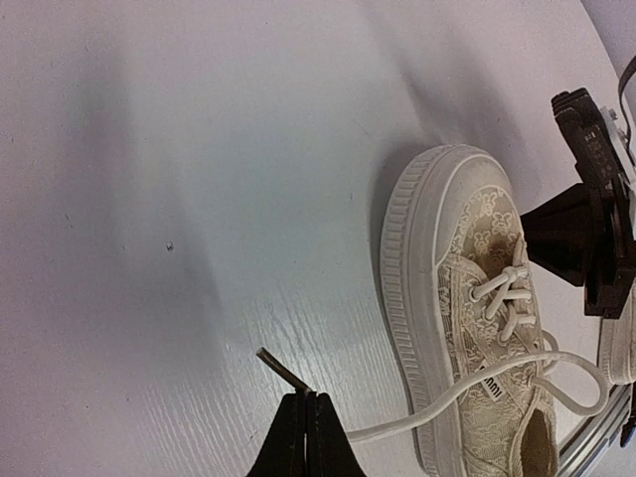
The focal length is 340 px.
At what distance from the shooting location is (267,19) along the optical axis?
201mm

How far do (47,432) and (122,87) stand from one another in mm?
212

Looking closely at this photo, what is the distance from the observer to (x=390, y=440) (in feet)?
0.65

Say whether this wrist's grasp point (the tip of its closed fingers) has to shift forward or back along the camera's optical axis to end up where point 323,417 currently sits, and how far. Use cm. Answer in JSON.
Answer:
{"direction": "back", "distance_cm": 1.8}

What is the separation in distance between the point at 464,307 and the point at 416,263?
3.6 centimetres

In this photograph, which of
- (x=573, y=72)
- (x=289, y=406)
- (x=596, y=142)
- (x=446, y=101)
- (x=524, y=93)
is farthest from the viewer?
(x=573, y=72)

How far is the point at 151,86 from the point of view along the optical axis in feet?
0.57

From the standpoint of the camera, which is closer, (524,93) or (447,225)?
(447,225)

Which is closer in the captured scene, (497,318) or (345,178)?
(497,318)

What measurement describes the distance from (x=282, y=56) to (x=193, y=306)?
164 mm

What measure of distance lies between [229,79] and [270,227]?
9.5cm

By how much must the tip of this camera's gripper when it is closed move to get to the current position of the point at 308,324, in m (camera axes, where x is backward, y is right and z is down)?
(-0.095, -0.001, 0.001)

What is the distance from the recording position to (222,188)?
182mm

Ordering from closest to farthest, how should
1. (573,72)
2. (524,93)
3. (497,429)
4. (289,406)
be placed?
(289,406) → (497,429) → (524,93) → (573,72)

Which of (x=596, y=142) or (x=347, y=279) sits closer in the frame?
(x=596, y=142)

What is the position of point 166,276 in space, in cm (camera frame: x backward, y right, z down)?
(-16.8, -7.6, 2.4)

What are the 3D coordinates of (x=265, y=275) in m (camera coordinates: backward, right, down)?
(-0.185, -0.024, 0.024)

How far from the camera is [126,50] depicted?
0.17 meters

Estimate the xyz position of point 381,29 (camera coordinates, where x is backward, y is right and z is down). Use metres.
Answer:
(-0.229, 0.056, -0.159)

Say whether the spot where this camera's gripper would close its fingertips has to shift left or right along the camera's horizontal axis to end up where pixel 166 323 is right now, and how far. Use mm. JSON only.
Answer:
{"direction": "left", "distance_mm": 77}

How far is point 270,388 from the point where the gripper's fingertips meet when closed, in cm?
9.5

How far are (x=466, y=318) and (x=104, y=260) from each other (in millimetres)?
196

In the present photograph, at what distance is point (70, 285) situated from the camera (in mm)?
150

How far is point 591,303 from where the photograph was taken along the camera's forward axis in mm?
172

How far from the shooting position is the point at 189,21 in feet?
0.60

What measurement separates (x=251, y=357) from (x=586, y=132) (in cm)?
21.7

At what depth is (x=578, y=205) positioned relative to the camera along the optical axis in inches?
6.97
